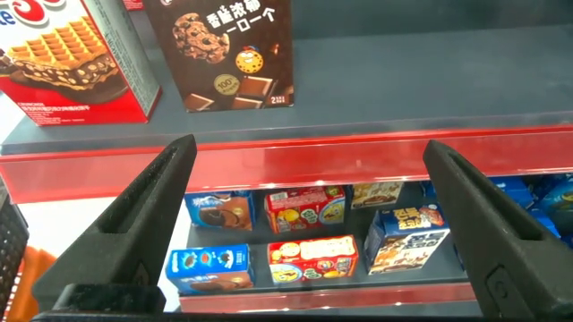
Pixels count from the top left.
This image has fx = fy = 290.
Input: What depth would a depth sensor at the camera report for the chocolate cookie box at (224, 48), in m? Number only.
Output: 0.188
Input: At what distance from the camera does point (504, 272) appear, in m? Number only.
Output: 0.079
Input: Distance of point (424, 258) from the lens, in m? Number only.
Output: 0.472
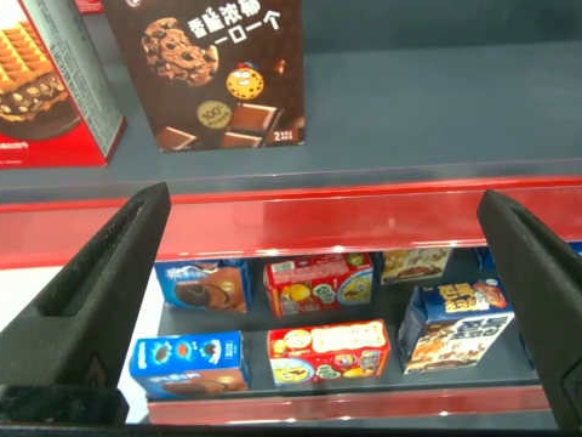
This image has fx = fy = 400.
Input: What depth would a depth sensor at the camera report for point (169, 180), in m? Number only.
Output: 0.215
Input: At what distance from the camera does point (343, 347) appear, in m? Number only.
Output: 0.447
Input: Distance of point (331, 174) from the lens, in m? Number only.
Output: 0.218
